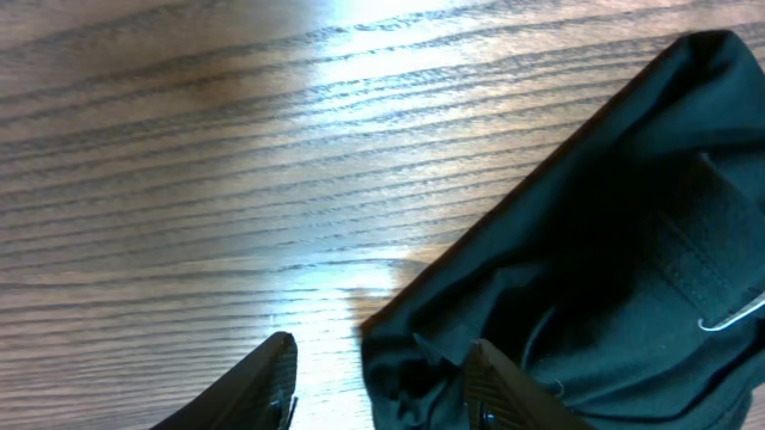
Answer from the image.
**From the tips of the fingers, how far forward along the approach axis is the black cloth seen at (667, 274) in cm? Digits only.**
4.5

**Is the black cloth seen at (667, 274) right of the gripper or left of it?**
right

